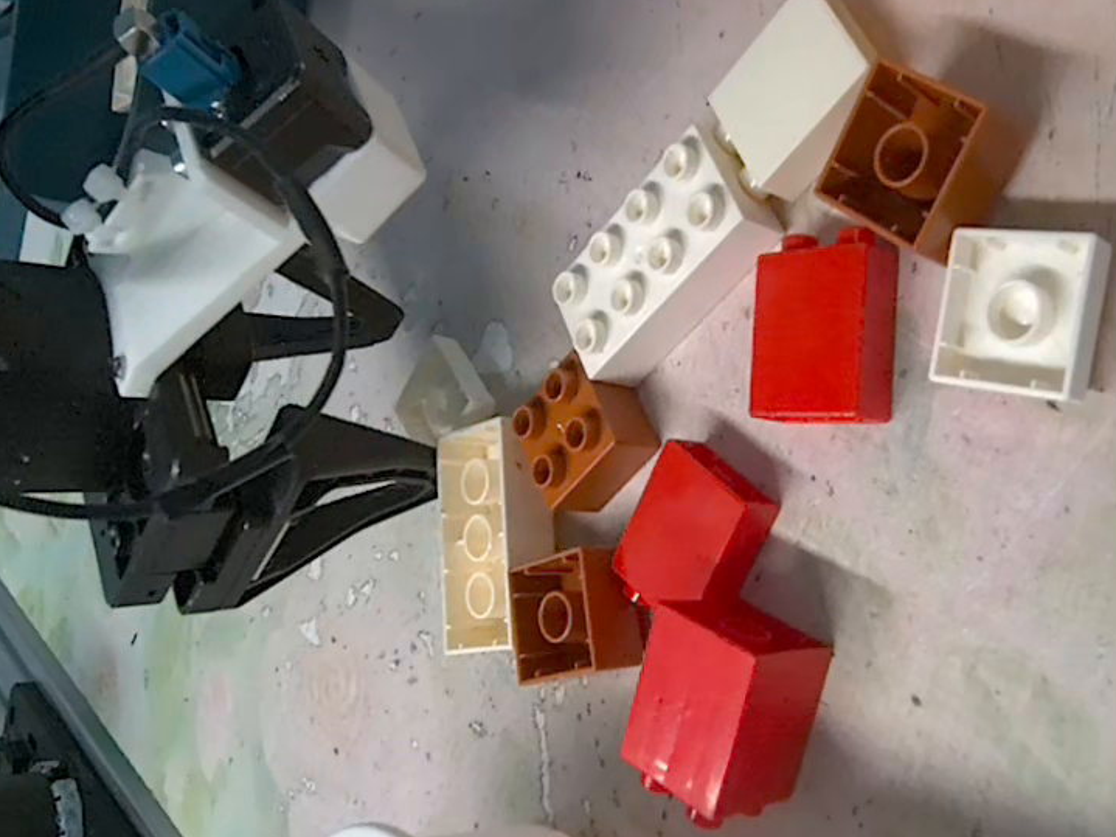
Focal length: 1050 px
Robot gripper fingers open to 2 centimeters: is the cream oblong plastic brick at column 660, row 266 narrow enough to fit between them? True or false?
Answer: false
Going from the cream oblong plastic brick at column 660, row 266 to the red lego at column 733, row 673, what are the camera-frame left/right, up/down and forward/back distances? Give it in centimeters.
Answer: right: 1.7 centimeters, down: 9.3 centimeters and back: 4.5 centimeters
